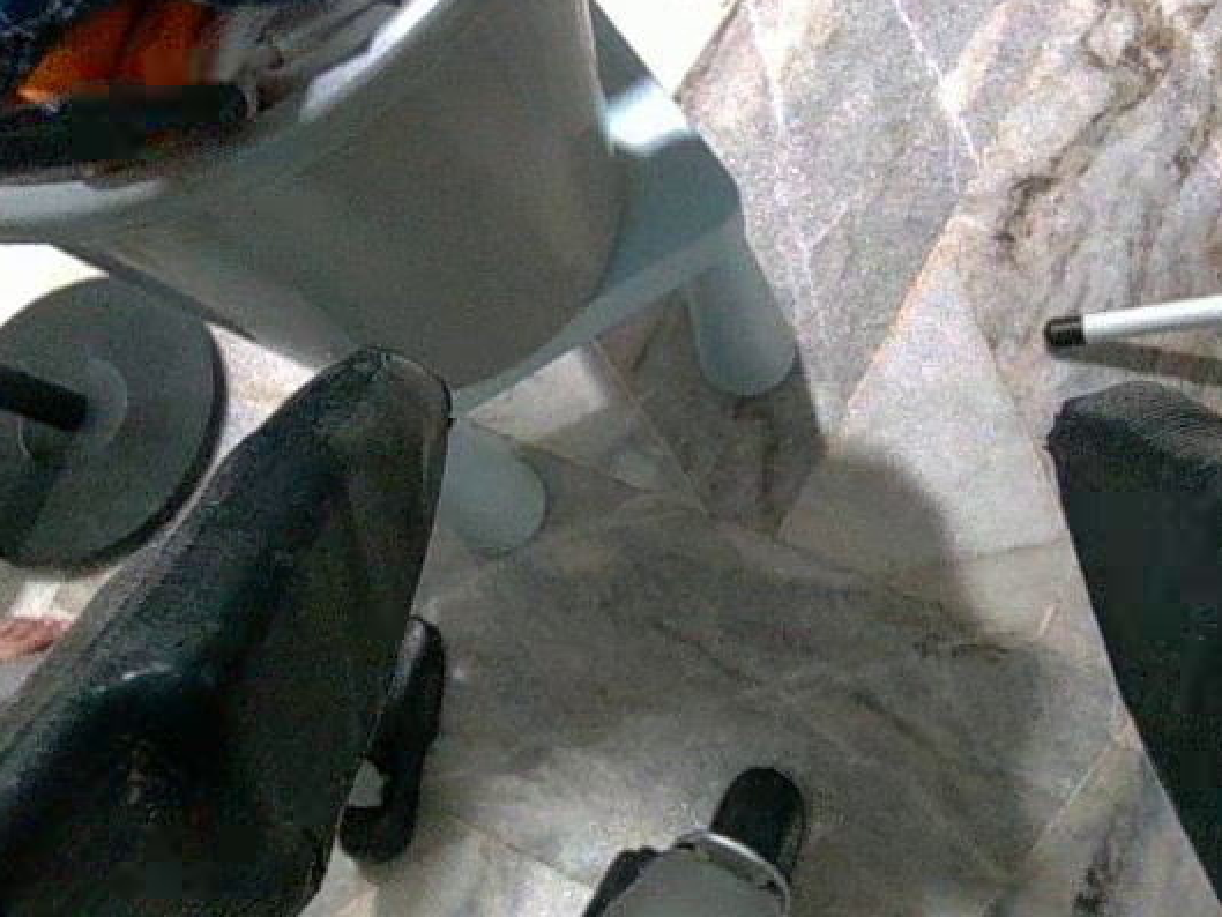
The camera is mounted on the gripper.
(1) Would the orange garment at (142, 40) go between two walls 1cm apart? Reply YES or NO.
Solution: NO.
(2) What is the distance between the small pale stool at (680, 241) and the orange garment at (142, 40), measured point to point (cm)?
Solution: 37.3cm.
